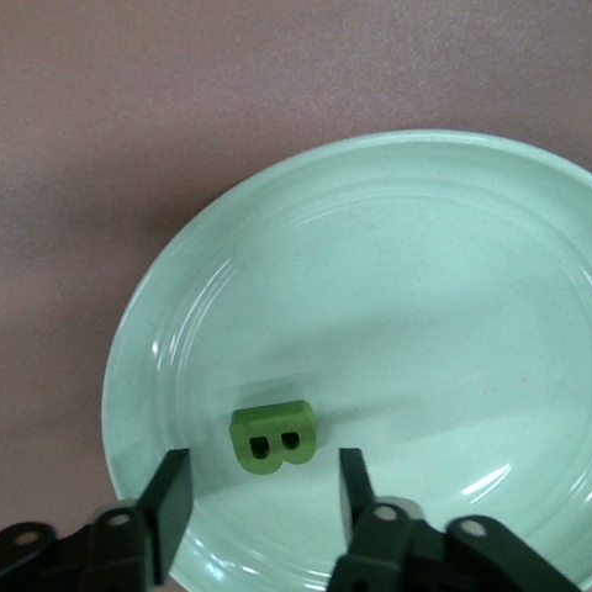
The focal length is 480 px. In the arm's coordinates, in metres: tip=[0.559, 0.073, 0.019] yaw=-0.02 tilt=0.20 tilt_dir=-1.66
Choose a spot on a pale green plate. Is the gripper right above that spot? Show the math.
Pale green plate: pixel (471, 308)
Where the gripper would land: (265, 448)
Gap right in the picture ≈ 0.074 m
Gap up in the picture ≈ 0.050 m
Picture right, in the arm's axes = (cos(yaw), sin(yaw)) = (cos(-0.02), sin(-0.02)) = (1.000, -0.020)
Picture up, in the arm's axes = (-sin(yaw), cos(yaw)) = (0.020, 1.000)
Move = gap right * picture right + gap up * picture up = 0.074 * (1.000, -0.020) + 0.050 * (0.020, 1.000) = (0.075, 0.049) m
Target = tip + move = (0.559, 0.073) + (0.075, 0.049) = (0.634, 0.122) m
Length of the move = sqrt(0.075^2 + 0.049^2) = 0.090 m
Lined up (within 0.02 m)? 0.090 >= 0.02, so no
